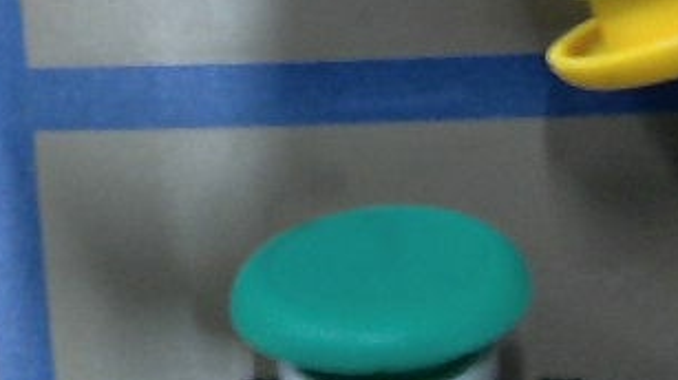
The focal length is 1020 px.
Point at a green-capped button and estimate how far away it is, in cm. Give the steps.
Location: (369, 290)
Edge pixels: (232, 290), (528, 290)
Apparent span = 528 − 232 = 296 px
Actual span ≈ 4.2 cm
Distance from the camera = focal length × actual span / apparent span = 1020 × 4.2 / 296 = 14.5 cm
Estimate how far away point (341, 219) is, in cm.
15.6
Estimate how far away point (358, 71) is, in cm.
15.9
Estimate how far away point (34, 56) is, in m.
0.160
